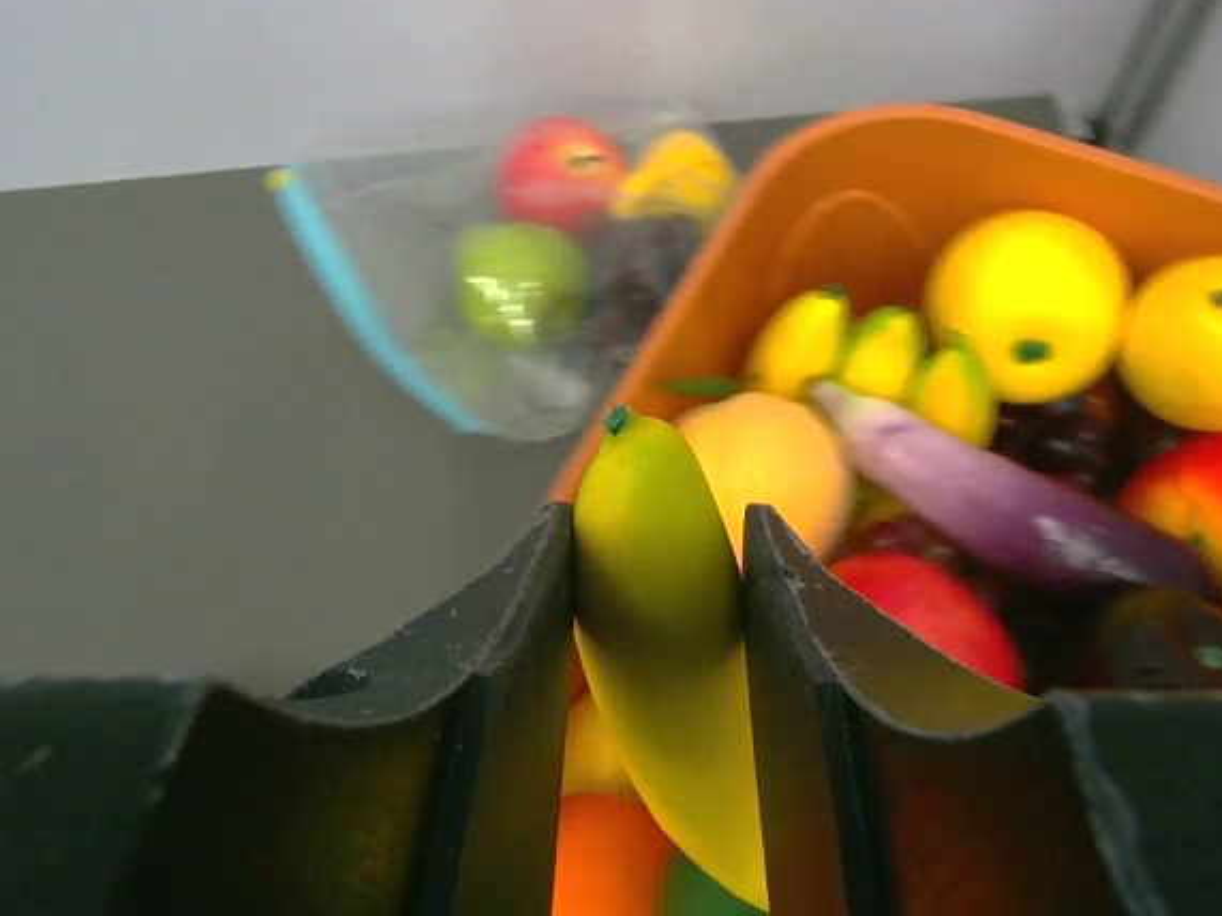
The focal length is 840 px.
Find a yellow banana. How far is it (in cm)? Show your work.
Pixel: (887, 343)
Opposite edges: (866, 394), (901, 308)
Span in pixels = √((901 − 866)² + (394 − 308)²) = 93 px
Real span ≈ 3.5 cm
Distance from the camera = focal length × real span / span in pixels = 840 × 3.5 / 93 = 31.6 cm
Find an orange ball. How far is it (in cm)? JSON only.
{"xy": [611, 842], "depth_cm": 25.9}
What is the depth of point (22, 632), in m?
0.455
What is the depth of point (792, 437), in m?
0.310
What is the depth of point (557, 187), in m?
0.468
